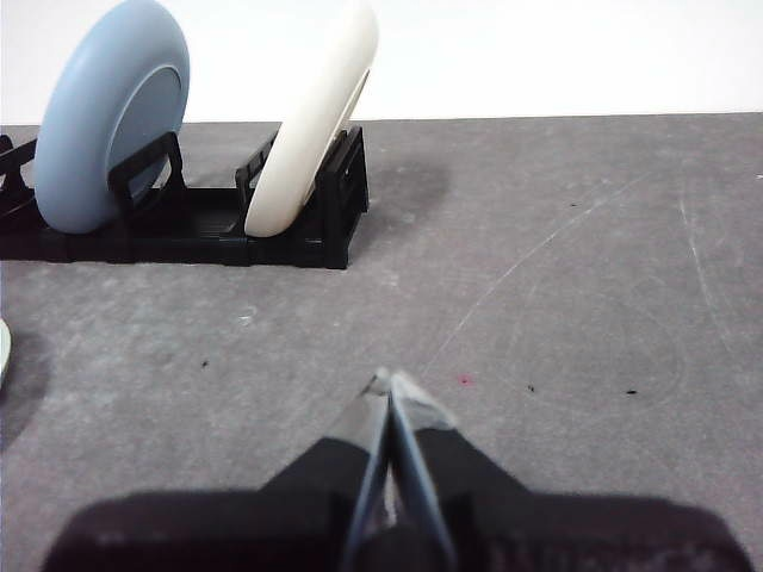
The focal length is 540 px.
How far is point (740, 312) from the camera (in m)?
0.347
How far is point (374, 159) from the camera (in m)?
0.622
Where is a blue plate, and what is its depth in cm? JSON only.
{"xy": [121, 94], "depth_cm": 37.4}
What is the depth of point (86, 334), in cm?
36.4
